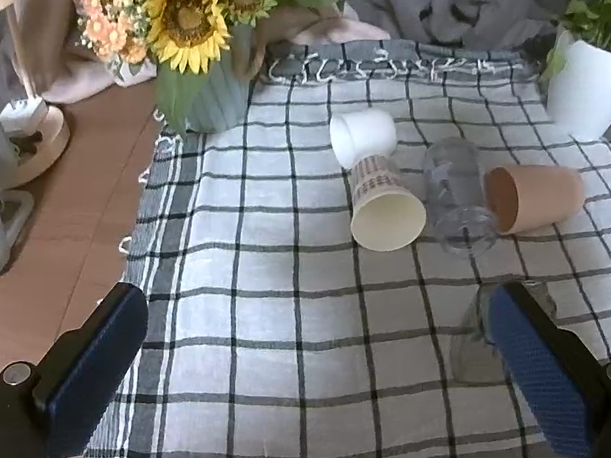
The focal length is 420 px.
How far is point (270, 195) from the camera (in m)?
0.475
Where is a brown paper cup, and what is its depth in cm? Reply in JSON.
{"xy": [527, 198], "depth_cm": 37.6}
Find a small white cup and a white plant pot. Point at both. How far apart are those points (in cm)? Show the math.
Small white cup: pixel (361, 134), depth ≈ 46.5 cm
White plant pot: pixel (587, 94), depth ≈ 48.7 cm
Offset in the image plane ≈ 33.2 cm
Depth offset = 48.7 - 46.5 = 2.2 cm
Straight-line distance = sqrt(offset in the image plane^2 + depth offset^2) = sqrt(33.2^2 + 2.2^2) = 33.3 cm
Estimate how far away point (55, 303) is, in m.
0.369
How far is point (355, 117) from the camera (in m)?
0.474
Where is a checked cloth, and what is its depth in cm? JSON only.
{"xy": [289, 376], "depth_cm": 32.0}
